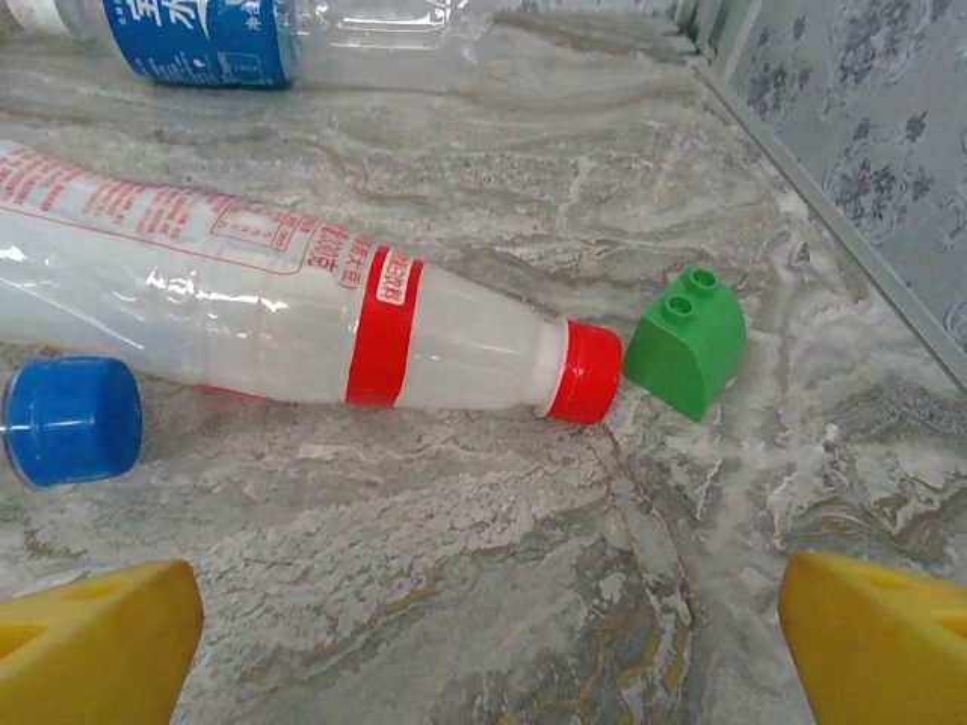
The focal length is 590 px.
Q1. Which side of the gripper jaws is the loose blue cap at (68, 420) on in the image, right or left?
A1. Left

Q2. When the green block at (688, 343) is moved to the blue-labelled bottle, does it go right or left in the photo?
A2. Left

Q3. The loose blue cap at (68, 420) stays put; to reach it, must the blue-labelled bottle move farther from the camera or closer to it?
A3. Closer

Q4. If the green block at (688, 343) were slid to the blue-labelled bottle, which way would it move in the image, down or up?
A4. Up

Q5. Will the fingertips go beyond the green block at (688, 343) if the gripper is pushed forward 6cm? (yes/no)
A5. No

